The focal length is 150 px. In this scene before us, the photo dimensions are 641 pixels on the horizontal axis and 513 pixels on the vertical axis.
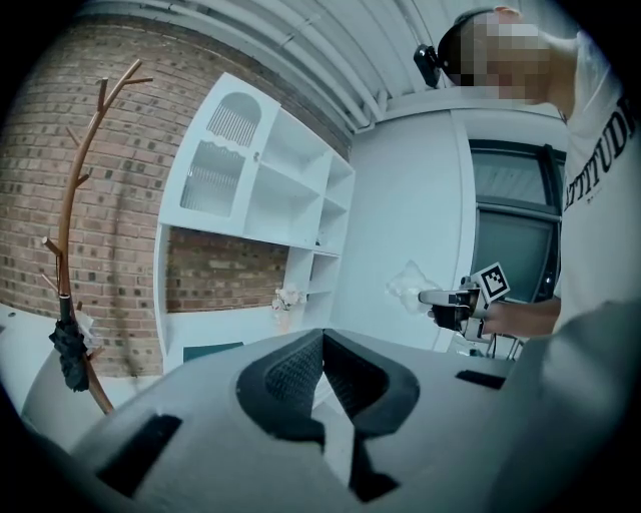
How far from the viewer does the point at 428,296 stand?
275 mm

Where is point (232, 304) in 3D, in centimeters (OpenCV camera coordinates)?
(-55.0, 29.6, 84.6)

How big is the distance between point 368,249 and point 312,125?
46.49 inches

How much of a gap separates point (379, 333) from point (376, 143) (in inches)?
71.11

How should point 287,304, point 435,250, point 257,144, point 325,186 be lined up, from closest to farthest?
point 257,144 < point 287,304 < point 325,186 < point 435,250

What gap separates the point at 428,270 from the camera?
95.2 centimetres

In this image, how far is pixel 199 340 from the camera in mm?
542

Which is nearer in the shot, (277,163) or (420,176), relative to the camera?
(277,163)

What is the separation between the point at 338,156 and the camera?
2.893 feet

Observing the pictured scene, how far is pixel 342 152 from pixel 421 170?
2.633ft

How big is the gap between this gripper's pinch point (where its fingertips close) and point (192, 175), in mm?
598

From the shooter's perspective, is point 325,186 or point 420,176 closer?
point 325,186

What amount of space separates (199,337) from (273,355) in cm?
81.3

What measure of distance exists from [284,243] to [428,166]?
1282 mm

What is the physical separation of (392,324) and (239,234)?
46.46 inches

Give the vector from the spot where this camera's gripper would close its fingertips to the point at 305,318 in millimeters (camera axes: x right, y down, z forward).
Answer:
(-126, 431, 1030)

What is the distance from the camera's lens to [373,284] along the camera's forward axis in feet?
3.940

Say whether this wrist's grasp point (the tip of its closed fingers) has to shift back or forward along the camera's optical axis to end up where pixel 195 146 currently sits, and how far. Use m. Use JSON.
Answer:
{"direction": "forward", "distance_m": 0.239}

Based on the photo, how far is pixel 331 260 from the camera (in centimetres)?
109.9

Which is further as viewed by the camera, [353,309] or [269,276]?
[353,309]

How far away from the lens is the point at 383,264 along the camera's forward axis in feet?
3.842

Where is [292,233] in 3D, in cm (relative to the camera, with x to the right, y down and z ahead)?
(-18.0, -14.8, 95.8)

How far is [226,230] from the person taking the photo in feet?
1.606

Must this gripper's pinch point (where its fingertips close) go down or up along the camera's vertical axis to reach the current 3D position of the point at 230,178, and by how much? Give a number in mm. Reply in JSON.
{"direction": "up", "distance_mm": 340}

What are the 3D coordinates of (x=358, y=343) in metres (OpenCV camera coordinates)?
(0.023, 0.054, 0.085)

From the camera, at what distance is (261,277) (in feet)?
3.200

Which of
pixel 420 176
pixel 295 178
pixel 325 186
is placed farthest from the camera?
pixel 420 176
